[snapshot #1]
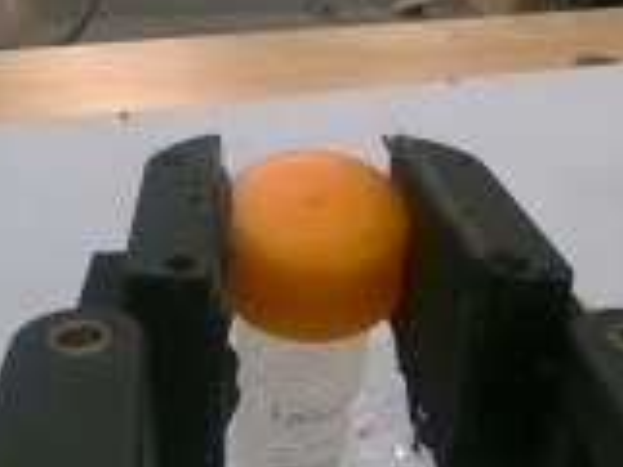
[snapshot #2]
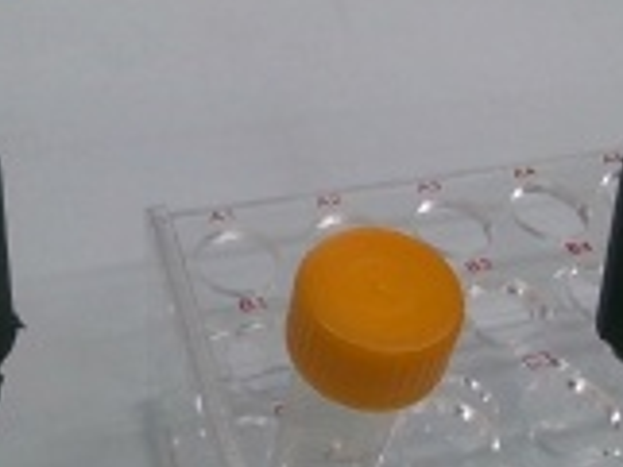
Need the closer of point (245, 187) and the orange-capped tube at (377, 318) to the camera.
orange-capped tube at (377, 318)
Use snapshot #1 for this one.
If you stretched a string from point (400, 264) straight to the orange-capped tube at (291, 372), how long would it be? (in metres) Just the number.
0.019
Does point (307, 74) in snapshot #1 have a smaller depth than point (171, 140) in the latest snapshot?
No.
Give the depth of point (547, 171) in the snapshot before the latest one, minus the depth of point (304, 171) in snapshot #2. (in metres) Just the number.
0.160
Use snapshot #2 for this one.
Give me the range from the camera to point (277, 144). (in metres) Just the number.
0.303
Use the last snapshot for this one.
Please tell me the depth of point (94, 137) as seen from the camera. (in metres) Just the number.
0.293
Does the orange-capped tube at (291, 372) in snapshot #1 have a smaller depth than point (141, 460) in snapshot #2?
Yes.
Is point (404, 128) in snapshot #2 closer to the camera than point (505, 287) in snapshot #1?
No.
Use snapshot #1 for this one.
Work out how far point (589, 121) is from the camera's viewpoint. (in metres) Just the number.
0.500
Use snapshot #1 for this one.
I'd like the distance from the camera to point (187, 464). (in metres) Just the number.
0.079
